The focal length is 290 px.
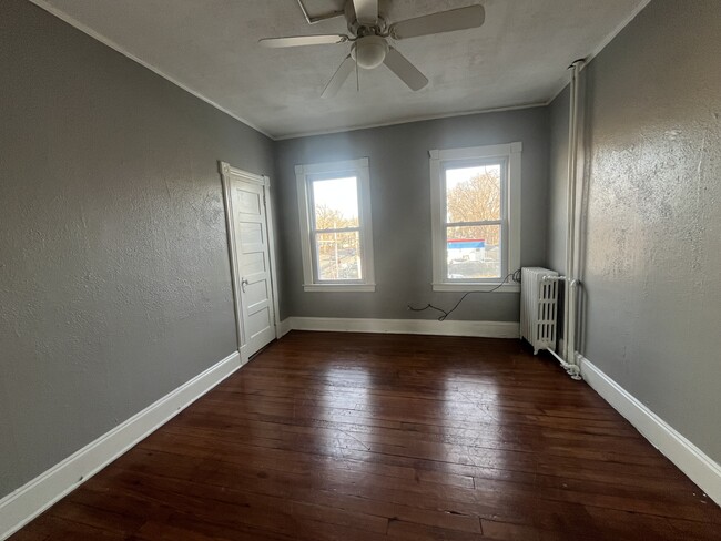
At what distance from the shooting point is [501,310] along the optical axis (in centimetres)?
348

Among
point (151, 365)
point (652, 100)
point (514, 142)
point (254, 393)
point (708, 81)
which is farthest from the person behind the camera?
point (514, 142)

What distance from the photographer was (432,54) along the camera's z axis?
2.18 meters

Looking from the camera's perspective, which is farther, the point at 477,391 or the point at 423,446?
the point at 477,391

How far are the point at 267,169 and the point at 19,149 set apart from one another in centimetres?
240

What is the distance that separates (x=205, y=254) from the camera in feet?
8.59

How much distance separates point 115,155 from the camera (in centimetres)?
190

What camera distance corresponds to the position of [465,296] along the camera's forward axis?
3568mm

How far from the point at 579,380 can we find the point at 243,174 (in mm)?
3738

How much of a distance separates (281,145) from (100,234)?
2.55 m

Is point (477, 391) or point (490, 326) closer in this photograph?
point (477, 391)

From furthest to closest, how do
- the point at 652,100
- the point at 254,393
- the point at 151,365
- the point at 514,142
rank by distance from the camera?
the point at 514,142 → the point at 254,393 → the point at 151,365 → the point at 652,100

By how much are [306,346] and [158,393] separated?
160 centimetres

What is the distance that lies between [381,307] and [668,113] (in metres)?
2.97

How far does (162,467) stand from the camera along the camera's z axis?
1726 millimetres

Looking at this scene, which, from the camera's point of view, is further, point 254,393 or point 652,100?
point 254,393

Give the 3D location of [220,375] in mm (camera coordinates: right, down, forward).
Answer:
(-1324, 989, 2758)

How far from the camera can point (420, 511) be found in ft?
4.48

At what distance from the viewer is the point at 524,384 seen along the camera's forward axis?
8.02 ft

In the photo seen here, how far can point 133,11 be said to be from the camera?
165 cm

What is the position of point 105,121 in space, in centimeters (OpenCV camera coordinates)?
(-161, -95, 185)

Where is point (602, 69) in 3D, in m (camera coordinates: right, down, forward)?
(1.77, -1.47, 2.13)

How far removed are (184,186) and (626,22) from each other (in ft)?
10.9
